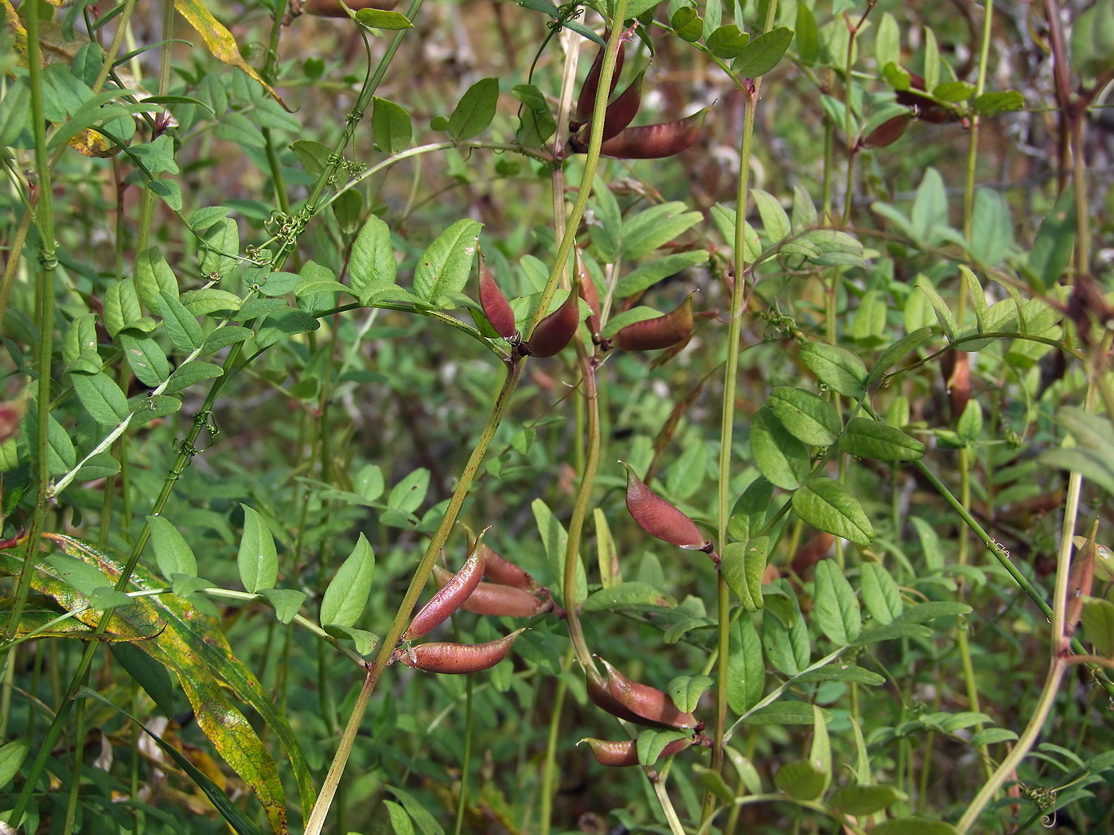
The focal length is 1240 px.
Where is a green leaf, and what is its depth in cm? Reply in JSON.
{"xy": [557, 547], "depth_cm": 28.1}
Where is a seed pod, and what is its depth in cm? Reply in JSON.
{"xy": [458, 654], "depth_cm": 23.6}
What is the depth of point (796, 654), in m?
0.265
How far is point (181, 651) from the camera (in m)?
0.251
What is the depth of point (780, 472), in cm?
25.0
